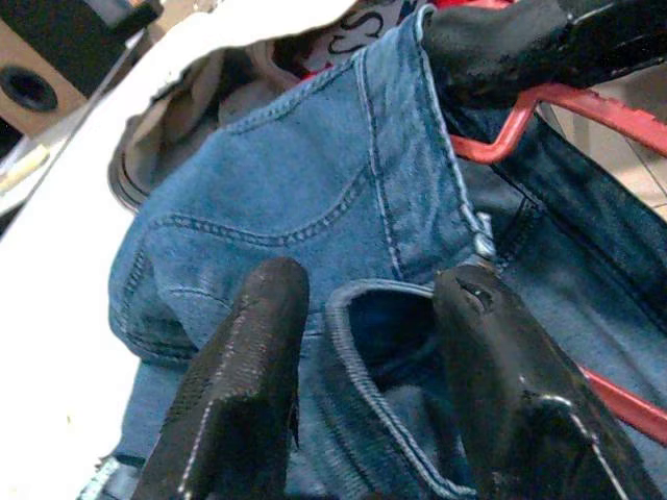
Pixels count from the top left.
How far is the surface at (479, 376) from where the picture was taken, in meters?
That's 0.07 m.
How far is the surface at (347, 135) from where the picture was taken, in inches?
That's 7 in.
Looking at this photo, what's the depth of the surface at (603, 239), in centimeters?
That's 17 cm.
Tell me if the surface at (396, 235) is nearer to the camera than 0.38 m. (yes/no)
yes
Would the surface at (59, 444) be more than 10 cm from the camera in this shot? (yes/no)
yes
